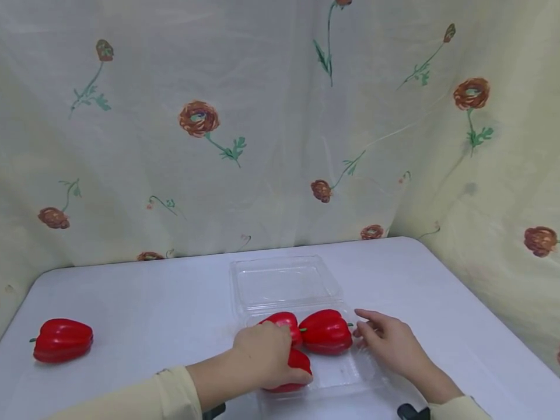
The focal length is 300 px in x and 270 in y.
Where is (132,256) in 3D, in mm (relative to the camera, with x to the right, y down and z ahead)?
(-370, 130, 709)

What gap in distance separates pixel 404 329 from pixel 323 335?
0.133m

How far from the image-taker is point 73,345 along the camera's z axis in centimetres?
49.3

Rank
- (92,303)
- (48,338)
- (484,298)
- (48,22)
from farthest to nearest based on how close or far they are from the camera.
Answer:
(484,298) → (92,303) → (48,338) → (48,22)

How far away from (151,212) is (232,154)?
0.776ft

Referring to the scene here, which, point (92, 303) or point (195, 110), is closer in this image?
point (195, 110)

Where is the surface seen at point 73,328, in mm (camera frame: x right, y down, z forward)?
(-375, 240, 503)

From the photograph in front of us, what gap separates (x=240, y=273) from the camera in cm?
69.4

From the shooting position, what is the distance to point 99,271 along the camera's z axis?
0.672 meters

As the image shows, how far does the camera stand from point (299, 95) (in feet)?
1.846

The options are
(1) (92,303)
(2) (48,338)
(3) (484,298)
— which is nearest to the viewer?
(2) (48,338)

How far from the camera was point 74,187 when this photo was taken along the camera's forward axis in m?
0.550

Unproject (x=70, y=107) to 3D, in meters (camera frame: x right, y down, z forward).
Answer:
(-0.334, -0.182, 0.437)

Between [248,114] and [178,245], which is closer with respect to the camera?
[248,114]

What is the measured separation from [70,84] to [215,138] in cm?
25.0

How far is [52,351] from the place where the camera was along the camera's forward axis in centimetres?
47.7

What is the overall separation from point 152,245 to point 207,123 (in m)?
0.369

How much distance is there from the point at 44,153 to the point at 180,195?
0.259m

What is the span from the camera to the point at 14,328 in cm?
52.7

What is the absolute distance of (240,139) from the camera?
1.915ft

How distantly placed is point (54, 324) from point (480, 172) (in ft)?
3.018

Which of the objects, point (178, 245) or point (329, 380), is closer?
point (329, 380)

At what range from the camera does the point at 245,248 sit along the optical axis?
780mm
